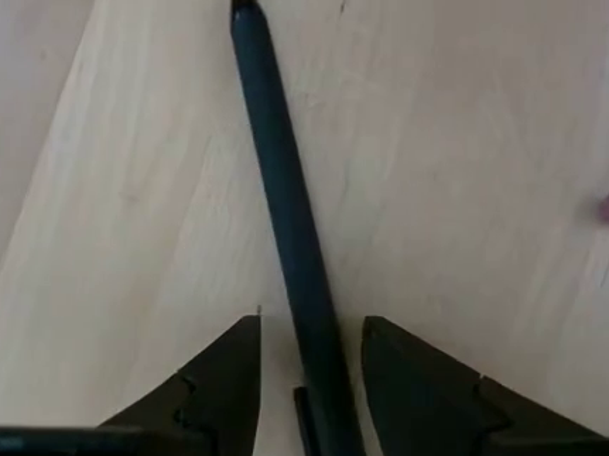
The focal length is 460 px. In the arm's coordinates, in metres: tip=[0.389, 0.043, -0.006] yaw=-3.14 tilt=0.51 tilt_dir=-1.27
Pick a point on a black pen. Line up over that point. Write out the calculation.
Black pen: at (287, 242)
Where the gripper would land: (299, 338)
Offset right in the image ≈ -0.002 m
Offset up in the image ≈ 0.023 m
Image right, in the arm's axes = (cos(yaw), sin(yaw)) = (cos(-3.14), sin(-3.14)) = (-1.000, -0.002)
Image up, in the arm's axes = (-sin(yaw), cos(yaw)) = (0.002, -1.000)
Move = offset right × image right + offset up × image up = -0.002 × (-1.000, -0.002) + 0.023 × (0.002, -1.000) = (0.002, -0.023) m
Goal = tip + move = (0.389, 0.043) + (0.002, -0.023) = (0.391, 0.020) m
Length of the move = √(0.002² + (-0.023)²) = 0.023 m
Lined up to begin with (within 0.02 m)? 0.023 ≥ 0.02, so no
